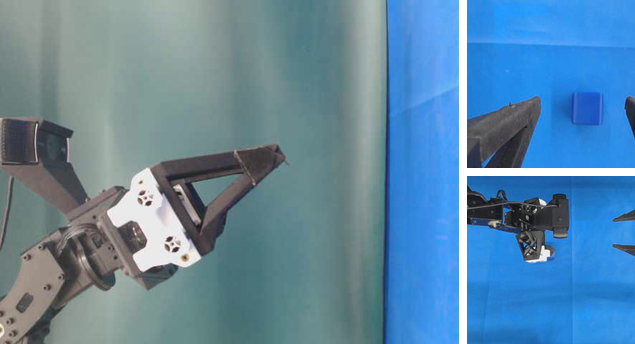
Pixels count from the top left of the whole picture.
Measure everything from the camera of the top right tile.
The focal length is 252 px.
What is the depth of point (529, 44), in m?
0.36
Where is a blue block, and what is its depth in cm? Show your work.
Position in the image: (587, 108)
Edges: (586, 124), (587, 92)
Size in pixels = sqrt((587 - 586)^2 + (124 - 92)^2) = 32 px
True size: about 4.0 cm
Distance from the camera = focal length * true size / size in pixels = 252 * 4.0 / 32 = 31.5 cm
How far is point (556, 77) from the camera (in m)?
0.36
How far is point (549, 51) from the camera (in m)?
0.36
